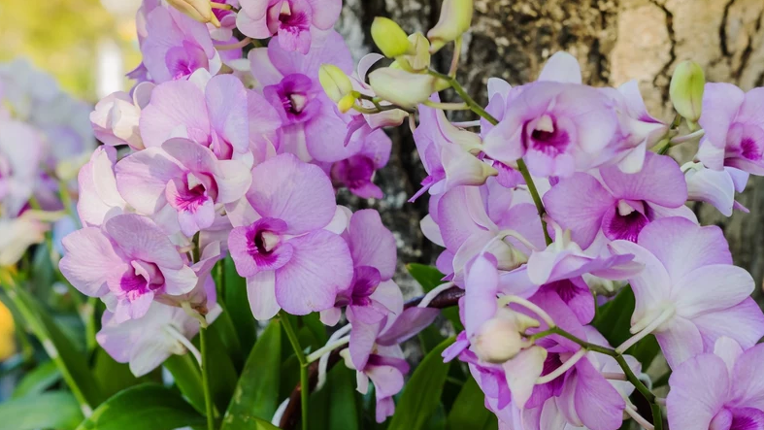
Operator: The purple orchid flower located at <288, 240> width?
Robot: 49 mm.
Operator: In this picture, how far from the camera is the flower cluster located at <239, 177>?
Robot: 500 mm.
Operator: Estimate the distance from the camera to the purple orchid flower located at <288, 240>.
Robot: 515 mm.
Operator: I'd like the distance from the camera to the pale pink petal located at <696, 399>.
Robot: 468 mm.
Operator: What length does the purple orchid flower located at <288, 240> have?
Robot: 70 mm.
